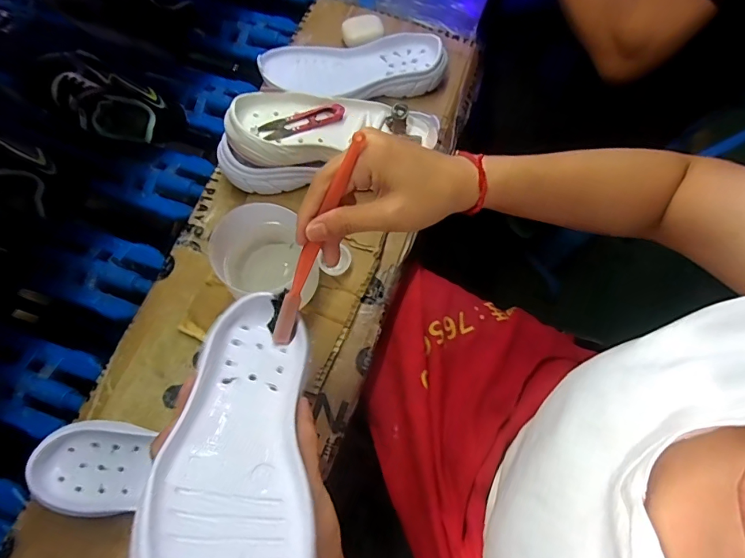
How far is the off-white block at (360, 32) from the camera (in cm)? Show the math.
Edges: (341, 34), (383, 25)
Physical size ≈ 6.0 cm
Size in pixels = √((383 − 341)² + (34 − 25)²) = 43 px
Focal length ≈ 440 px
Depth = focal length × physical size / size in pixels = 440 × 6.0 / 43 = 61.4 cm
